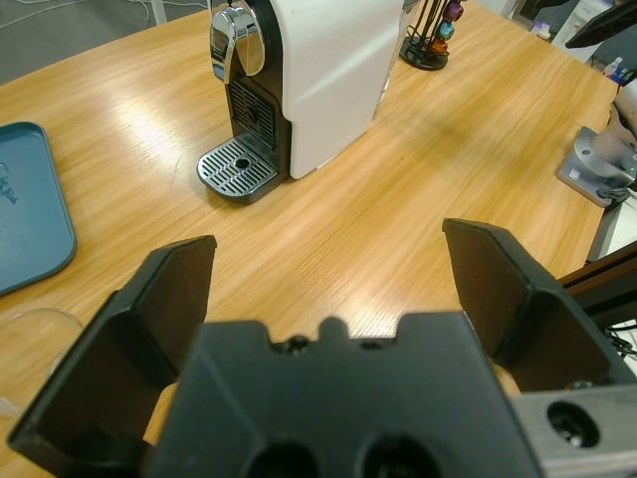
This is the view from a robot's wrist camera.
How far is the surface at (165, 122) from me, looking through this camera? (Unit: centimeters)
The depth is 42.0 centimeters.

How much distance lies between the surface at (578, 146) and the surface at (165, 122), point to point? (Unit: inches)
I'd say 27.3 inches.

